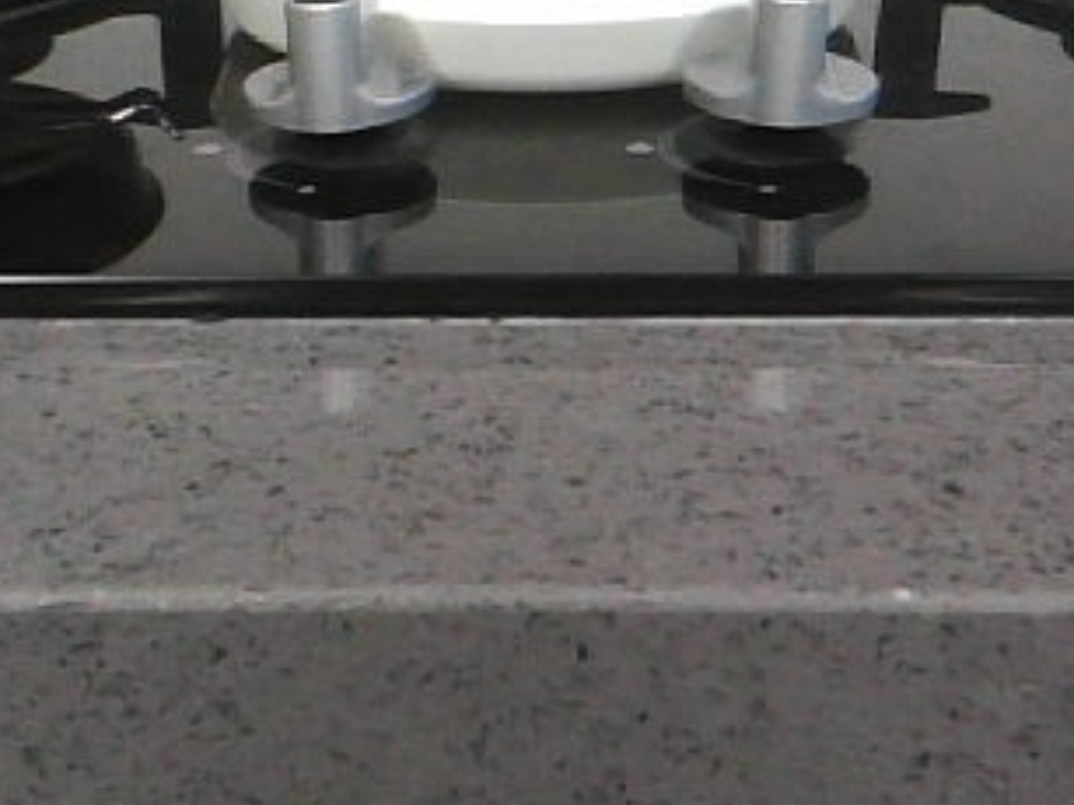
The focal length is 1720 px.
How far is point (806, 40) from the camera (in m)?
0.342
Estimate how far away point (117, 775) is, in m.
0.244
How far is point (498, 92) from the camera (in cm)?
39.9
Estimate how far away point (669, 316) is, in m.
0.311
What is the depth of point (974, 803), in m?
0.244
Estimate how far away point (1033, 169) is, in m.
0.835
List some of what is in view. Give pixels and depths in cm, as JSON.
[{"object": "black glass cooktop", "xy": [456, 82], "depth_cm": 39.7}]
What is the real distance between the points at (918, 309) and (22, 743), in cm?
16.9
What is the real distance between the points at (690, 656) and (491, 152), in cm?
18.8
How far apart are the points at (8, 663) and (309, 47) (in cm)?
15.0
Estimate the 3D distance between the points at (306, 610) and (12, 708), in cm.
4.5
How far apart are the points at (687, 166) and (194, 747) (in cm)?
20.5
